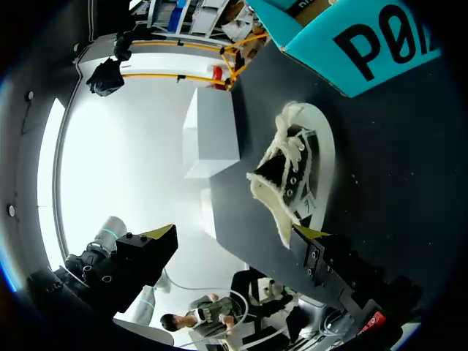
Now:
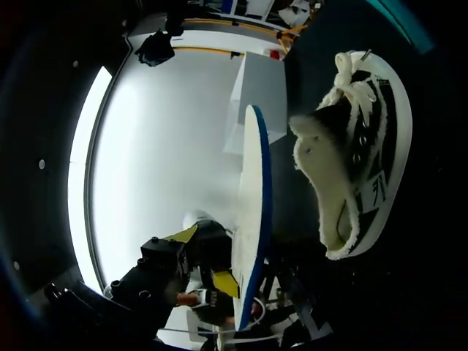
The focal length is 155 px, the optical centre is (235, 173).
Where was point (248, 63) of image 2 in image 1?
[199, 97]
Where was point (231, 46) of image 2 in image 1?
[177, 68]
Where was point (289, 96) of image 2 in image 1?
[239, 127]
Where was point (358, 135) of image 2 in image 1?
[290, 179]
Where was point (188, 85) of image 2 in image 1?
[138, 113]
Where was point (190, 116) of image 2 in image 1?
[144, 144]
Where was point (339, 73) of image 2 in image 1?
[278, 132]
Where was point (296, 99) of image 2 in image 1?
[245, 130]
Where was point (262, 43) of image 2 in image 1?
[205, 61]
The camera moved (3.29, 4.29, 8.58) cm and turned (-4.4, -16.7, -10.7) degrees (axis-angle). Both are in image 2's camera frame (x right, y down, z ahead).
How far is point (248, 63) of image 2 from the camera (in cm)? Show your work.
Match in image 1: (199, 97)
Lens distortion: too large to triangulate
Depth by eye ≈ 39.6 cm
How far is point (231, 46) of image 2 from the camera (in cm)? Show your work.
Match in image 1: (177, 68)
Lens distortion: too large to triangulate
Depth by eye ≈ 167.5 cm
